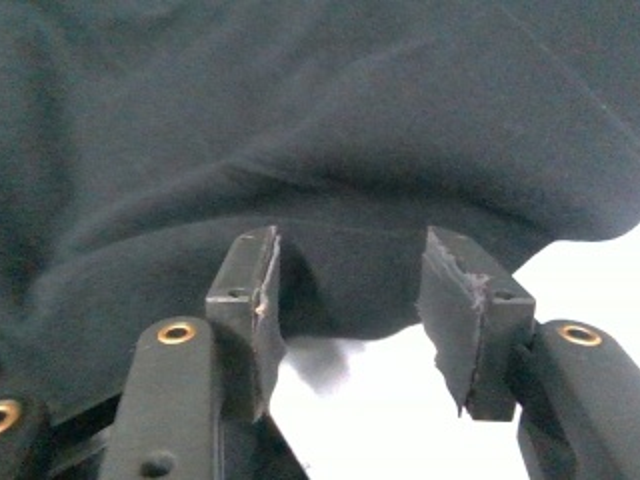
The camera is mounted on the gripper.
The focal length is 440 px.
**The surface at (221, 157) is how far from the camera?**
14.5 cm

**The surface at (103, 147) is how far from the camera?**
15.9 cm

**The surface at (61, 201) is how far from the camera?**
15.2 cm

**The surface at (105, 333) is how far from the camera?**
11.7 cm

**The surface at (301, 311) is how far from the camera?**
12.8 cm

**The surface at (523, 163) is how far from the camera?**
12.6 cm

